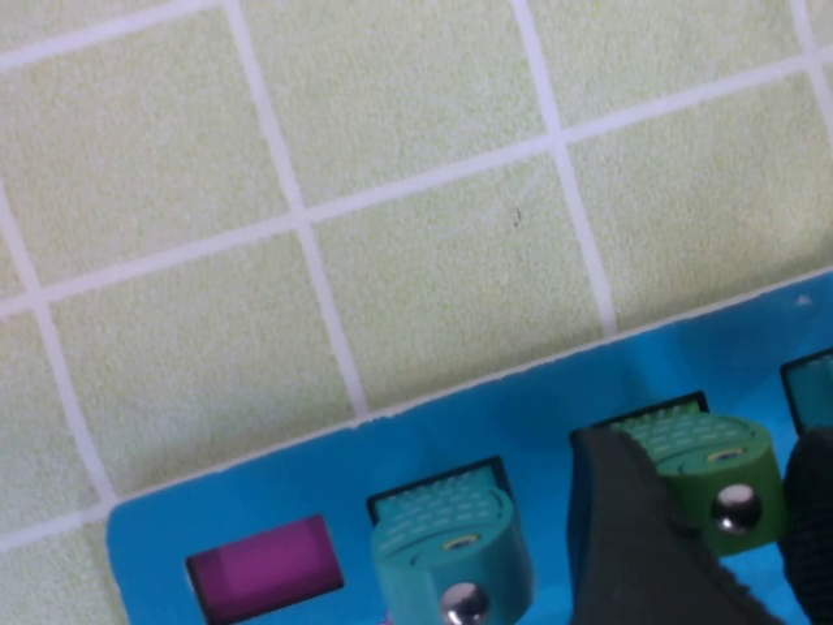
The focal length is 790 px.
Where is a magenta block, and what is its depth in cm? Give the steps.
Pixel: (264, 567)
Edges: (197, 595), (334, 549)
Size in pixels = sqrt((334 - 197)**2 + (595 - 549)**2) = 145 px
True size ~ 2.5 cm
Distance = focal length * true size / size in pixels = 790 * 2.5 / 145 = 13.6 cm
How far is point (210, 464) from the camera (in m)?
0.141
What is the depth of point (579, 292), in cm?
14.2
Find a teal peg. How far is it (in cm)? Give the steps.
Pixel: (448, 559)
Edges: (378, 573), (521, 535)
Size in pixels = sqrt((521 - 378)**2 + (573 - 535)**2) = 148 px
True size ~ 2.1 cm
Distance = focal length * true size / size in pixels = 790 * 2.1 / 148 = 11.2 cm
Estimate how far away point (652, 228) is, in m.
0.141
